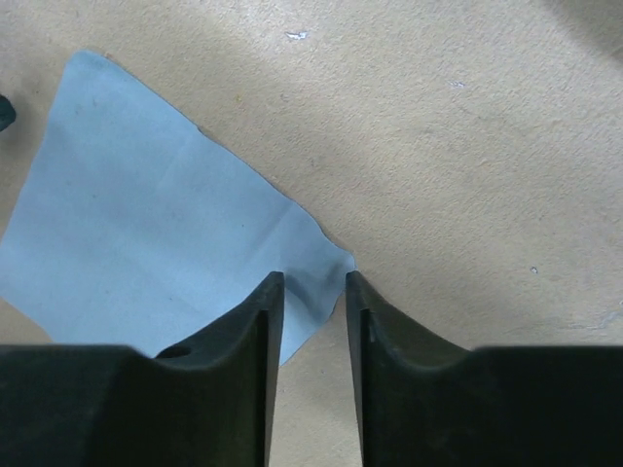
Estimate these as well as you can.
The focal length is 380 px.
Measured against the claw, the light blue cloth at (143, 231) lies left.
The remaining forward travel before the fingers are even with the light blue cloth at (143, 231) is 0.023 meters.
